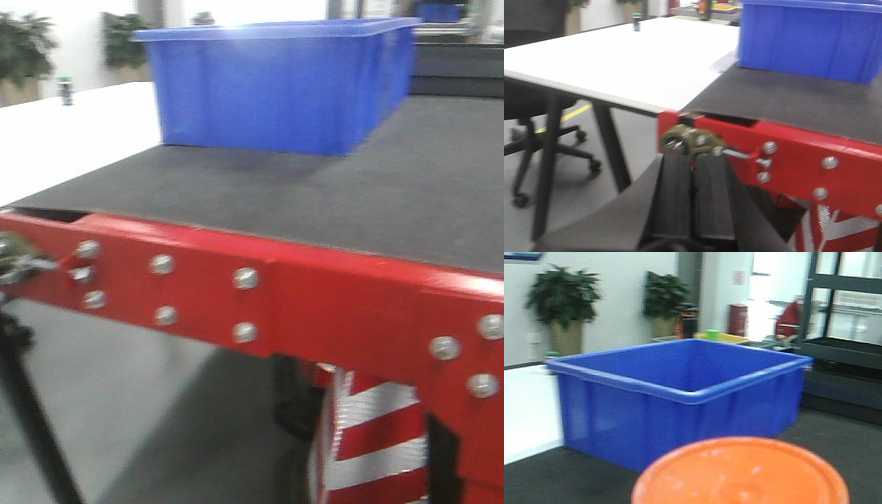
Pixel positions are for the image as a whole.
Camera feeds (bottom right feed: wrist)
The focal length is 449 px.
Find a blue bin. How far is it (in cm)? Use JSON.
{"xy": [681, 402], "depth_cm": 67.0}
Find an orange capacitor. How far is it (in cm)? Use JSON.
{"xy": [739, 498], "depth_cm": 9.2}
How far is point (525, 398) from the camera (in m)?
1.026
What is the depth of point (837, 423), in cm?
114.3
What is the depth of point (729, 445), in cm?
11.0
